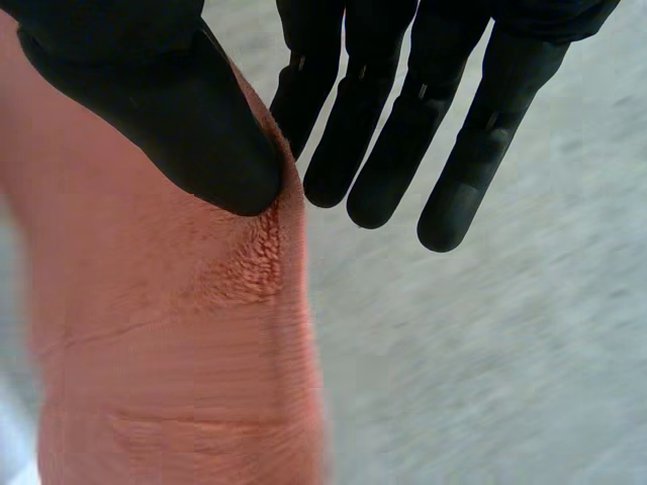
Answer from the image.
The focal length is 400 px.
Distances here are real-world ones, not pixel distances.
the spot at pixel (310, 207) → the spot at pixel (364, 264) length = 107 mm
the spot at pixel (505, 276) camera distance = 591 mm
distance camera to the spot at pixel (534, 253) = 600 mm
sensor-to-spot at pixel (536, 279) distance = 601 mm
